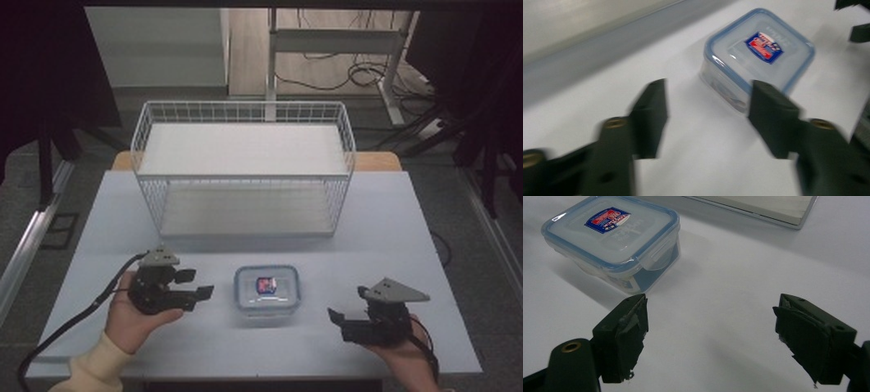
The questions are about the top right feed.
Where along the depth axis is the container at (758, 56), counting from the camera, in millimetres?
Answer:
180
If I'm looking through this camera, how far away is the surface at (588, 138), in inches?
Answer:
6.2
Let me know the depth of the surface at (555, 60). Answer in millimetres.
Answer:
182
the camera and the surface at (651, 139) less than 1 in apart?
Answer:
No.
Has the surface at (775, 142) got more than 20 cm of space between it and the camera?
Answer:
No.
